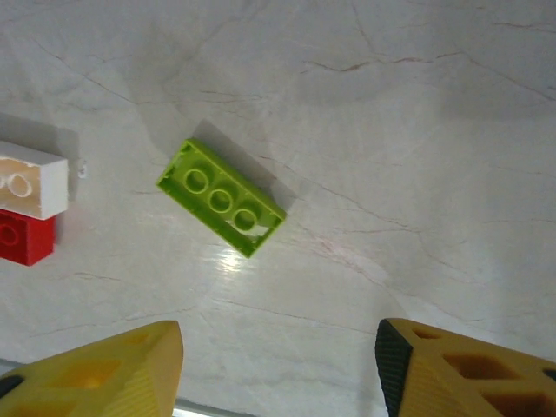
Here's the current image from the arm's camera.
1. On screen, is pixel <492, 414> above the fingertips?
nope
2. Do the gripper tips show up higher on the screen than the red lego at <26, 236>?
nope
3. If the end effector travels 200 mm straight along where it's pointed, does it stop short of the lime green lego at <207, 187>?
nope
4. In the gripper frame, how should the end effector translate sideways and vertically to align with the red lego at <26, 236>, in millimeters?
left 143 mm, down 26 mm
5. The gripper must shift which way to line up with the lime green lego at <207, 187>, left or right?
left
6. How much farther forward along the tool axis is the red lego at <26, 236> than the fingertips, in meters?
0.097 m
